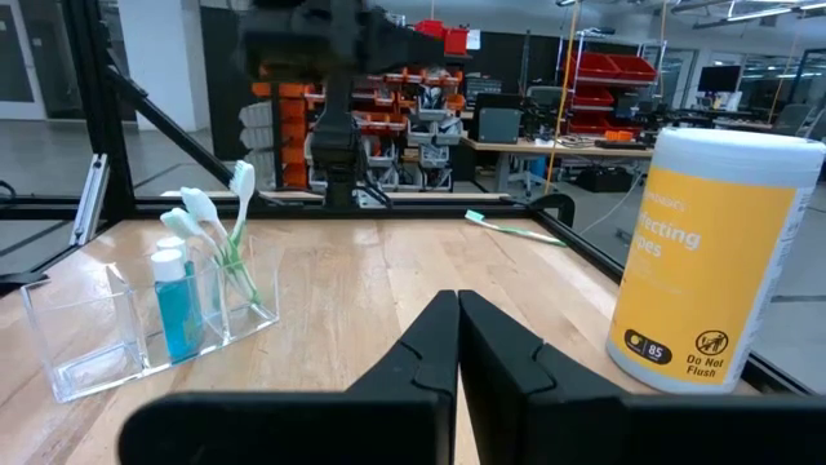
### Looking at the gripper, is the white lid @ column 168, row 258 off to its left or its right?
Confirmed: left.

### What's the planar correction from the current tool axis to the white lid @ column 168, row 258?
Move the gripper 208 millimetres to the left and 79 millimetres down.

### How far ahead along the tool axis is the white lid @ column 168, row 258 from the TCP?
Roughly 207 millimetres ahead of the tips.

